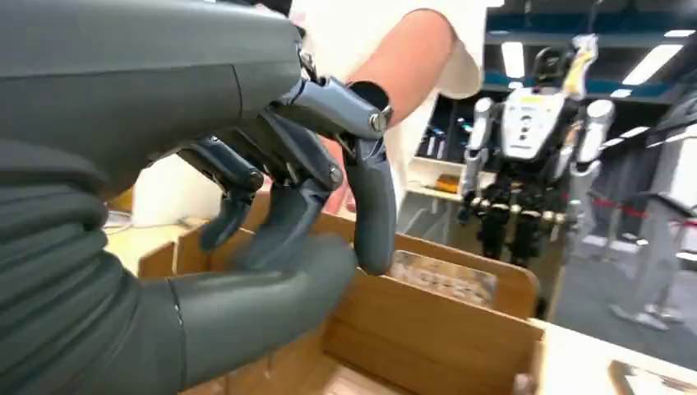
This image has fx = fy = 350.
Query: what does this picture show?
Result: a dark grey robot hand reaches over an open brown box, with a person's arm close behind it and a humanoid robot in the background.
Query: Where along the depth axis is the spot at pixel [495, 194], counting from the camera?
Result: Estimated at 193.1 centimeters.
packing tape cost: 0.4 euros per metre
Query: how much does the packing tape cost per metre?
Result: 0.4 euros
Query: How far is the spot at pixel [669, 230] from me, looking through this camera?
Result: Roughly 256.5 centimeters from the viewpoint.
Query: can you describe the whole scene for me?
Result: a dark grey robotic hand fills the left side of the view, above an open brown box on a light-coloured table. a person in a light top is right behind it, and a black and white humanoid robot stands further back. the room is indoors, with a dark ceiling and bright white lights.
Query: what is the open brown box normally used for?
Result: it's normally used for holding and storing things.
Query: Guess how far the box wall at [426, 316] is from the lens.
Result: It's 19.4 centimeters away.
